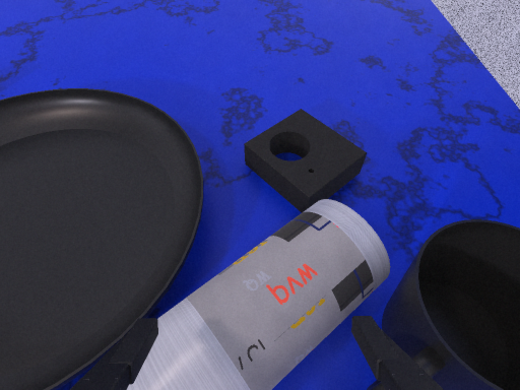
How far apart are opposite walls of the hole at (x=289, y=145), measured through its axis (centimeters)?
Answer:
Roughly 3.4 cm.
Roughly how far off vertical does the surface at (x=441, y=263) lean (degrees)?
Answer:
Roughly 4°.
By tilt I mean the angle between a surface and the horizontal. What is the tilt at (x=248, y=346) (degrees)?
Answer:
Roughly 27°.
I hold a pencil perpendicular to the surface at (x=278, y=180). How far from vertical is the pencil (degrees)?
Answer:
Roughly 89°.
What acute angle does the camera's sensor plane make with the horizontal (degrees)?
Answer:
Roughly 37°.
